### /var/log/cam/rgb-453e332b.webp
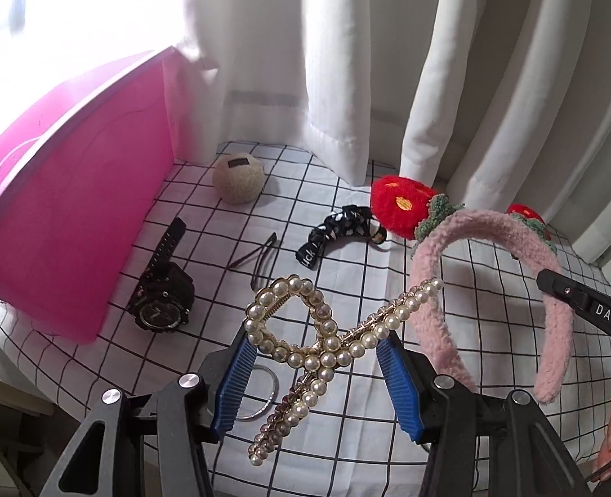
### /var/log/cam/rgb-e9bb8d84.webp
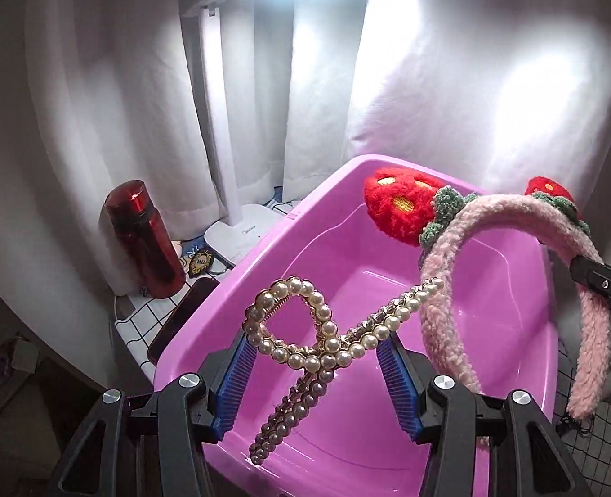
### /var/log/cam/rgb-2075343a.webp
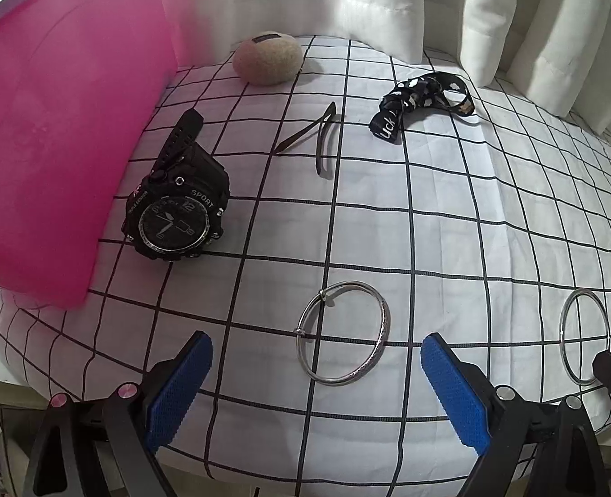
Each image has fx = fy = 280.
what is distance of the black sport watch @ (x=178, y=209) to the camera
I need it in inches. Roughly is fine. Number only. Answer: 5
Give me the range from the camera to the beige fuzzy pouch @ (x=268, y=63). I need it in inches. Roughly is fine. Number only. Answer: 8
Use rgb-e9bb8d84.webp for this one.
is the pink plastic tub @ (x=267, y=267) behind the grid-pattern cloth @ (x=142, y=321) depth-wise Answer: Nope.
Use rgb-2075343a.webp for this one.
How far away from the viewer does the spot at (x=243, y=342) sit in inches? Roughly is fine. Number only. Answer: 5
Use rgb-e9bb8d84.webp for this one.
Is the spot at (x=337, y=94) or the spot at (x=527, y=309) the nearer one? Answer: spot at (x=527, y=309)
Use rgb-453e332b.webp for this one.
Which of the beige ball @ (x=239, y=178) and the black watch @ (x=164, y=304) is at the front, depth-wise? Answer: black watch
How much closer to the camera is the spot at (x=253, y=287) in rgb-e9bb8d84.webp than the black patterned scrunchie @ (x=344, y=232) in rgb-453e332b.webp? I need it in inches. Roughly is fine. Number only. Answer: 4
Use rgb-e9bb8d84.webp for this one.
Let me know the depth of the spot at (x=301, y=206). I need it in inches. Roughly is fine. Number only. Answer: 10
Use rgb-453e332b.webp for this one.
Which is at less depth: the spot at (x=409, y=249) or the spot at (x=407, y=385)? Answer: spot at (x=407, y=385)
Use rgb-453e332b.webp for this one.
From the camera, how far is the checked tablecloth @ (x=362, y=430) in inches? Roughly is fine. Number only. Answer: 8
